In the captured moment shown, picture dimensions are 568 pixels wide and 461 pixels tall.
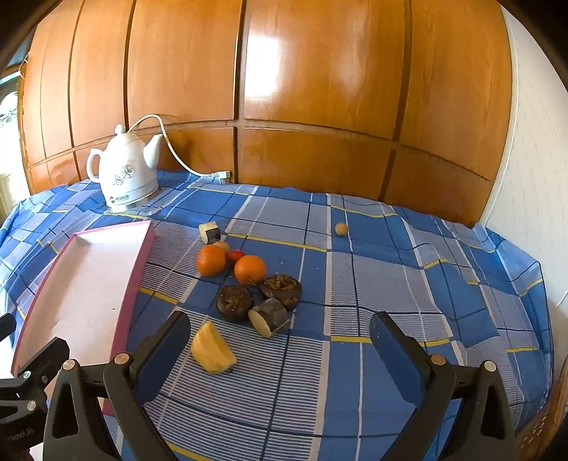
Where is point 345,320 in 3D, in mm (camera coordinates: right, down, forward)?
(77, 85, 240)

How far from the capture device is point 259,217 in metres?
0.408

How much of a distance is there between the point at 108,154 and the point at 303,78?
0.468m

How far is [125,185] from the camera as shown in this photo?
0.380m

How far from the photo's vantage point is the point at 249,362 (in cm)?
19.2

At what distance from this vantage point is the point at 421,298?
27.0cm

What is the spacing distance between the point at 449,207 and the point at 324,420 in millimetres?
638

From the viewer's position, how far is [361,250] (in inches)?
13.84

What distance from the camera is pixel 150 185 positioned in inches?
17.25

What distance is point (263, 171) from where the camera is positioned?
1.764ft

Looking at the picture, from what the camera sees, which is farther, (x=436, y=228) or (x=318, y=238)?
(x=436, y=228)

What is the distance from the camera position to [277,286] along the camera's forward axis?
246 mm

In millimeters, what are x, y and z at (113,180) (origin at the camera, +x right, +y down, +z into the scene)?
(-363, -148, 360)

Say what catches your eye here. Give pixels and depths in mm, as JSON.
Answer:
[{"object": "yellow wedge", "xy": [212, 351], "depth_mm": 173}, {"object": "pale cut chunk", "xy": [209, 232], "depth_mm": 320}, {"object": "wooden wall panels", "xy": [320, 89], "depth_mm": 390}, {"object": "small tan ball", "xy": [341, 229], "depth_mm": 376}, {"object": "blue checked cloth", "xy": [355, 284], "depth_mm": 288}, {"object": "small red fruit", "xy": [235, 254], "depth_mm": 292}]

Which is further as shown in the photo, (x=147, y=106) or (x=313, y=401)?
(x=147, y=106)

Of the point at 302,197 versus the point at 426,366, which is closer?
the point at 426,366

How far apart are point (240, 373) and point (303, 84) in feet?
1.764

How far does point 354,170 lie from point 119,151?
21.96 inches
